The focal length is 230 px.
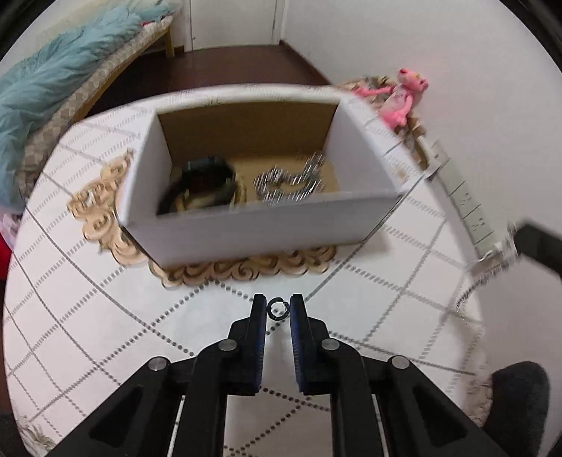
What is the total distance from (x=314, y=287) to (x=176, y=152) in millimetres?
181

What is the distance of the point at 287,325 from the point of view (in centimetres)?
15.6

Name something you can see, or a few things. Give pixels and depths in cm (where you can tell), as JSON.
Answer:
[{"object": "power strip", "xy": [468, 207], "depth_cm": 52.0}, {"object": "tan lace doily", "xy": [237, 271]}, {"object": "white open cardboard box", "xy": [259, 230], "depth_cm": 14.3}, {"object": "small dark ring", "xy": [276, 309]}, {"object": "chain", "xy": [472, 286]}, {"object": "pink plush toy", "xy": [401, 95], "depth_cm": 60.5}]

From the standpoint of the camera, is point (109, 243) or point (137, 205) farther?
point (109, 243)

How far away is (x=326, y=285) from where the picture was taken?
6.87 inches

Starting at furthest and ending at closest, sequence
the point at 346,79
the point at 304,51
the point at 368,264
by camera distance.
1. the point at 304,51
2. the point at 346,79
3. the point at 368,264

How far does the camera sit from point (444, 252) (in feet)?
0.679

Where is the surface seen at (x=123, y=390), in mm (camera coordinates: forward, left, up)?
(45, 50, -51)

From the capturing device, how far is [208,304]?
0.511 feet

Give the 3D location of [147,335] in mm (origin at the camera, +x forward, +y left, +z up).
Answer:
(136, 99, -79)

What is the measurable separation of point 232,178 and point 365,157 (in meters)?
0.112

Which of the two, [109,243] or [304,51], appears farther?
[304,51]

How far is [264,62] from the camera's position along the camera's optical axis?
1471mm

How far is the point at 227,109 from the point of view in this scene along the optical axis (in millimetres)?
179

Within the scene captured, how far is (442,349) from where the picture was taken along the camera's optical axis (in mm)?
152

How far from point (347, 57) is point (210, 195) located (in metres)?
1.228

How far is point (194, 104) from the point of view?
168 mm

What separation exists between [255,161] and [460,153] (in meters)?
0.663
